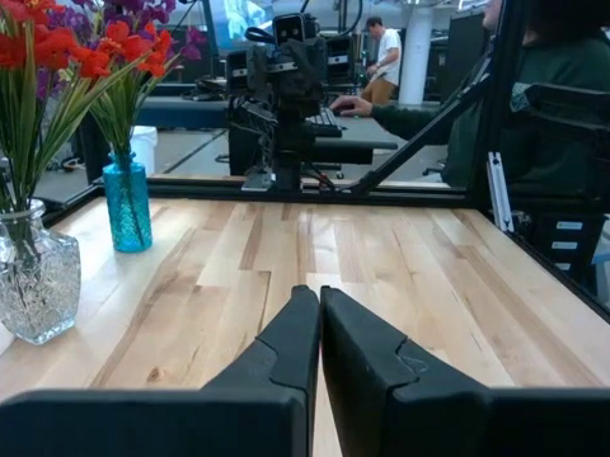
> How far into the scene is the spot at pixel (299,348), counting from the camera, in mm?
Somewhere near 70 mm.
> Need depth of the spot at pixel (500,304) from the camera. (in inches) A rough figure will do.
I'd say 19 in.
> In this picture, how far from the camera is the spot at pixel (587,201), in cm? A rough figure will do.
Close to 79 cm.
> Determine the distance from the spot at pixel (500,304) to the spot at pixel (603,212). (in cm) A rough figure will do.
I get 48 cm.
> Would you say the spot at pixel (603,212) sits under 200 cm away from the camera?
Yep
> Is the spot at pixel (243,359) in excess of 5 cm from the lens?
Yep
